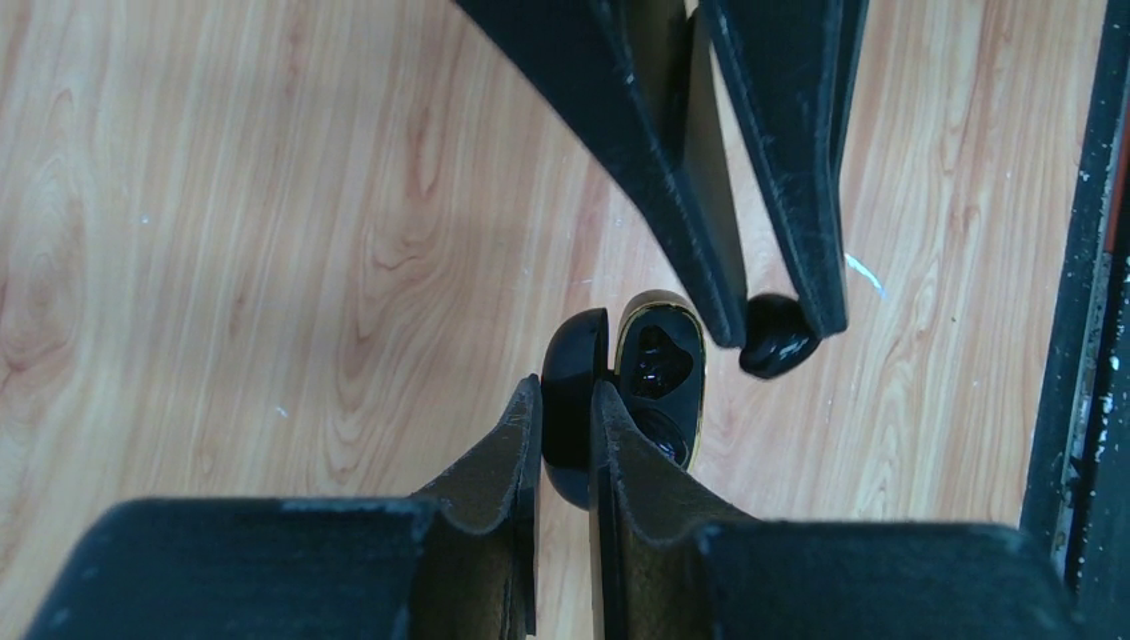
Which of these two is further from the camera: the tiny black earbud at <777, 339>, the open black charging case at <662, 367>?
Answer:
The open black charging case.
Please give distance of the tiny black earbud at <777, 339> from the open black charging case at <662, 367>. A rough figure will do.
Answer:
Approximately 4 cm.
